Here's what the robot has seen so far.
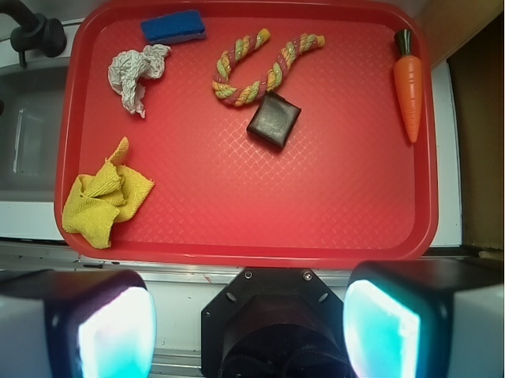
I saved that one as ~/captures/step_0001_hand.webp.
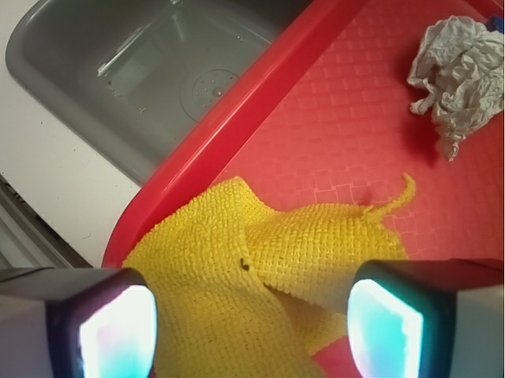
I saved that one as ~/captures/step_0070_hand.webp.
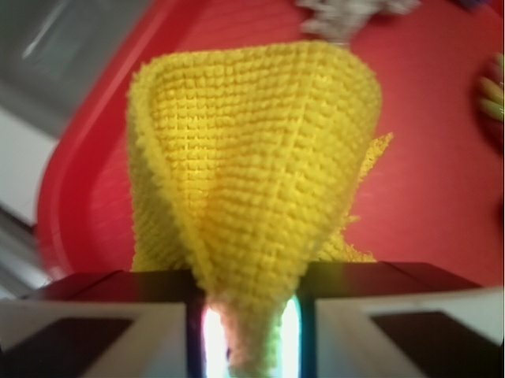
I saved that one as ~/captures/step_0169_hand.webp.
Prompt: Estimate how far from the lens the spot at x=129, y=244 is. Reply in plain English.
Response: The camera is separated from the spot at x=129, y=244 by 12.3 centimetres.

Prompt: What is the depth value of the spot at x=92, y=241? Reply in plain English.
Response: In camera coordinates, the spot at x=92, y=241 has a depth of 12.2 centimetres.

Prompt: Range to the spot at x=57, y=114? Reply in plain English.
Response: The distance between the lens and the spot at x=57, y=114 is 14.5 centimetres.

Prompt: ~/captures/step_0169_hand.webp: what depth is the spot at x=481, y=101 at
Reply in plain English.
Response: Looking through the camera, the spot at x=481, y=101 is about 13.0 centimetres away.

